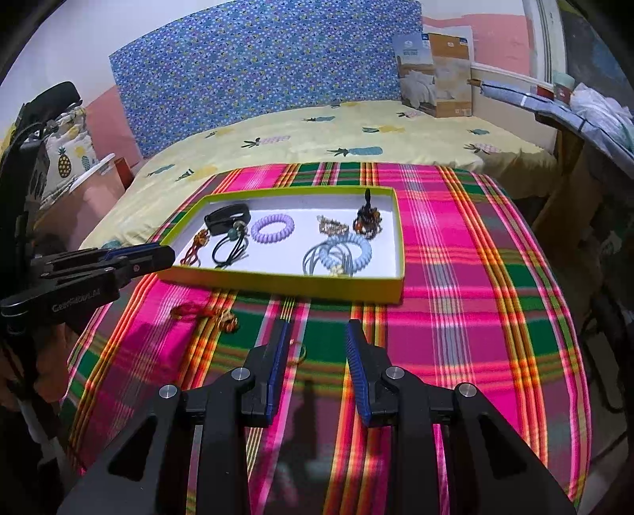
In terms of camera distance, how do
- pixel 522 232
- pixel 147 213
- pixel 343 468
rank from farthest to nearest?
pixel 147 213 > pixel 522 232 > pixel 343 468

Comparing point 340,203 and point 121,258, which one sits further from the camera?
point 340,203

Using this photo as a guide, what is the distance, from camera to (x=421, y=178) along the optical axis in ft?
1.17

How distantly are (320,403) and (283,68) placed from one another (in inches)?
60.20

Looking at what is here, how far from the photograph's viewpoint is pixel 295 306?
0.708ft

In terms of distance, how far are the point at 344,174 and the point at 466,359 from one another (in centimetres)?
33.6

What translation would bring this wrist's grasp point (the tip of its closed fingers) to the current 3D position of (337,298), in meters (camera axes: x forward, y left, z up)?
(0.079, -0.018, 0.009)

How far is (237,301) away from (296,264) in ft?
0.23

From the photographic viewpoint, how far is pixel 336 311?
207mm

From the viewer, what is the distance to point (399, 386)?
0.229 feet

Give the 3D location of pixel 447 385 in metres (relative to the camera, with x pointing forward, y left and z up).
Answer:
(0.144, -0.097, -0.087)

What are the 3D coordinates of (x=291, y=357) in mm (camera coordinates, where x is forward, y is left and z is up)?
(182, 19, -72)

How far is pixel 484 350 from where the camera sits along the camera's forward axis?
0.16 meters

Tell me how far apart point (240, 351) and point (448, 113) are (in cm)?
148.8

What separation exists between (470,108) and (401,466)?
5.395ft

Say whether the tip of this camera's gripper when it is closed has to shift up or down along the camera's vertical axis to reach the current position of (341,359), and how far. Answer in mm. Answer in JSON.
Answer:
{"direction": "down", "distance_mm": 35}

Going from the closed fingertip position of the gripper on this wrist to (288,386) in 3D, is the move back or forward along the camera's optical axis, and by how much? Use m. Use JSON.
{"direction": "forward", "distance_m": 0.035}

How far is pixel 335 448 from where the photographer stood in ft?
0.42

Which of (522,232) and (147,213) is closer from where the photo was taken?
(522,232)

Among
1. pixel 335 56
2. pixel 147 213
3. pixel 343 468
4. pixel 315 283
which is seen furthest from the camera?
pixel 335 56

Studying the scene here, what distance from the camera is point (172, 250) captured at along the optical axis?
171 mm

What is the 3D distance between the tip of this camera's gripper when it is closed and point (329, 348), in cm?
6.2

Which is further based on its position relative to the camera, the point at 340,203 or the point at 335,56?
the point at 335,56

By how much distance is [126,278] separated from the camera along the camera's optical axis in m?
0.13

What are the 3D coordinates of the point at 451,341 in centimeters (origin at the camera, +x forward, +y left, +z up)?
(17.0, -11.1, -6.1)

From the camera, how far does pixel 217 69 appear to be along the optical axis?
3.137 ft

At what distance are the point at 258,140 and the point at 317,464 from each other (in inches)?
41.60
